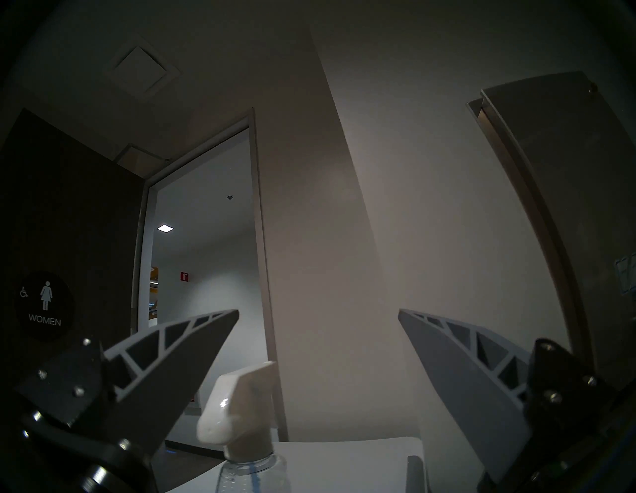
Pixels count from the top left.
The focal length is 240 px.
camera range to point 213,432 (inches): 4.6
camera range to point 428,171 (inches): 18.8
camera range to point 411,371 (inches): 15.8
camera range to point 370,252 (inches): 29.0
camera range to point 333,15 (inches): 30.1
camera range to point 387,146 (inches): 21.0
